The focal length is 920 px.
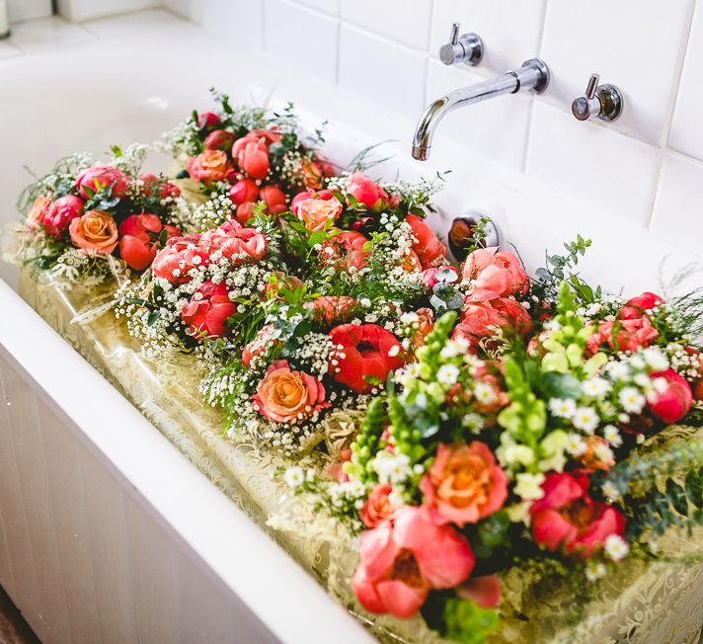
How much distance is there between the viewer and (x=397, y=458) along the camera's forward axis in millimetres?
881

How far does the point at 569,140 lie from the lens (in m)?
1.54

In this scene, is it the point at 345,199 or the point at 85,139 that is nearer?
the point at 345,199

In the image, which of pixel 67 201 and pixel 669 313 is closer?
pixel 669 313

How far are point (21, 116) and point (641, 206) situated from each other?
1330mm

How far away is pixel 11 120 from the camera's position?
78.4 inches

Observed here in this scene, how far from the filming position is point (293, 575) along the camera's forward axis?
93 centimetres

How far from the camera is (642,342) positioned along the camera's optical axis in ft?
3.51

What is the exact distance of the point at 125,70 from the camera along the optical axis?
2139 millimetres

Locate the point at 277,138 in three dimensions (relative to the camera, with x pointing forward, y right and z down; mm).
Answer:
(1719, -138, -343)

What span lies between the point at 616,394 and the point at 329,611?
1.17 feet

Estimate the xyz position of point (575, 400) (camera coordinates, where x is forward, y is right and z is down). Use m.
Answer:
(0.88, 0.21, 0.08)

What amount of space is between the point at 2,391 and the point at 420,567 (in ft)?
2.44

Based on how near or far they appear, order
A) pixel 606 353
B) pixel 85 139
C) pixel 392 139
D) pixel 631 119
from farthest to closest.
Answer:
pixel 85 139, pixel 392 139, pixel 631 119, pixel 606 353

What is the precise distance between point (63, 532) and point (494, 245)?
0.84m

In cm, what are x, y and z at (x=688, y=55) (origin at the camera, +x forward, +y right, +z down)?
(132, 48, -38)

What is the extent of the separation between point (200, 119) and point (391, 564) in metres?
1.16

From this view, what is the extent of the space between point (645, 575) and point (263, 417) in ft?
1.64

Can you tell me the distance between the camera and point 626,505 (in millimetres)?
961

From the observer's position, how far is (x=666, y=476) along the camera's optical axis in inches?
42.7

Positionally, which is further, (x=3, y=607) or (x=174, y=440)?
(x=3, y=607)

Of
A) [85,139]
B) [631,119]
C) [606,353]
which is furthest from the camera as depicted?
[85,139]

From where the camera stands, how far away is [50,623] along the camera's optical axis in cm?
147
